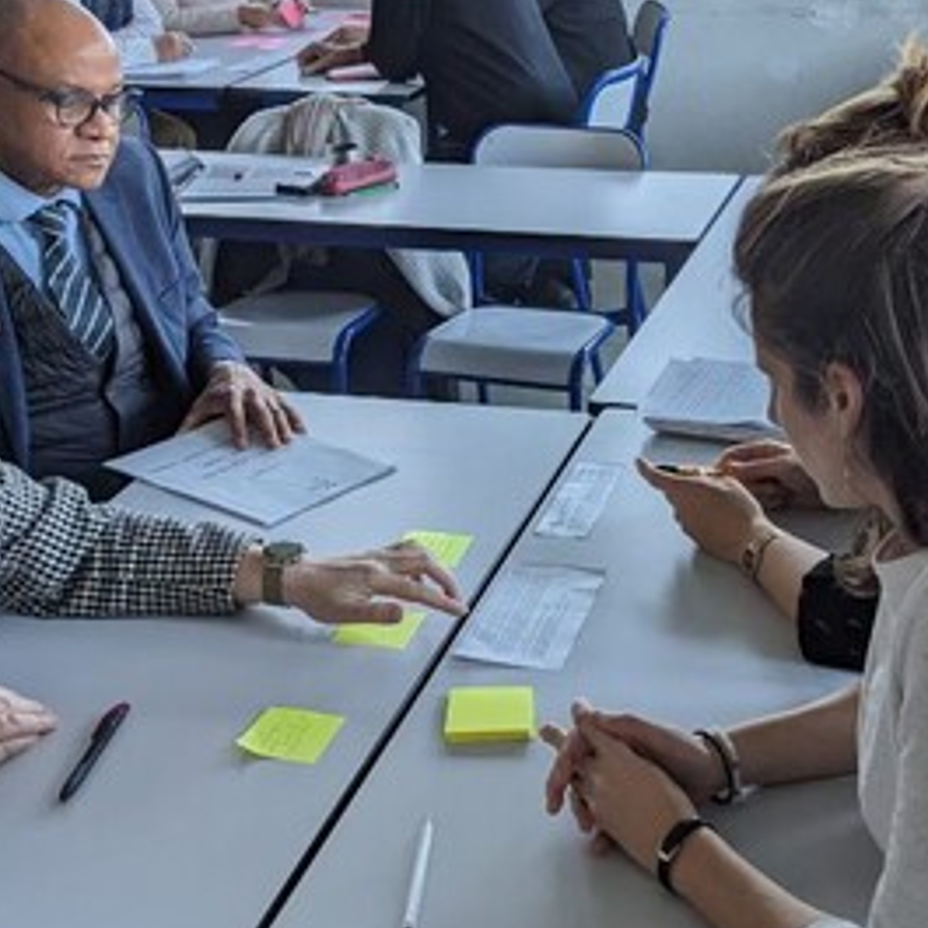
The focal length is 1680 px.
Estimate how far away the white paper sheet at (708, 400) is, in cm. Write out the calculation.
Opposite edges: (639, 412), (775, 424)
True span ≈ 17.7 cm
Apparent span = √((775 − 639)² + (424 − 412)²) = 137 px
Depth = focal length × true span / apparent span = 1680 × 17.7 / 137 = 217.1 cm
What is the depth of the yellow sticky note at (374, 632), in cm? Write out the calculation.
Opposite edges: (333, 640), (428, 615)
True span ≈ 9.5 cm
Apparent span = √((428 − 333)² + (640 − 615)²) = 98 px
Depth = focal length × true span / apparent span = 1680 × 9.5 / 98 = 162.9 cm
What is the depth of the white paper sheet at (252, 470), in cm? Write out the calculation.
Opposite edges: (111, 461), (359, 489)
True span ≈ 30.3 cm
Apparent span = √((359 − 111)² + (489 − 461)²) = 250 px
Depth = focal length × true span / apparent span = 1680 × 30.3 / 250 = 203.6 cm
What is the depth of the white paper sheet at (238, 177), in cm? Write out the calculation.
Opposite edges: (167, 169), (328, 169)
True span ≈ 33.3 cm
Apparent span = 328 − 167 = 161 px
Depth = focal length × true span / apparent span = 1680 × 33.3 / 161 = 347.5 cm
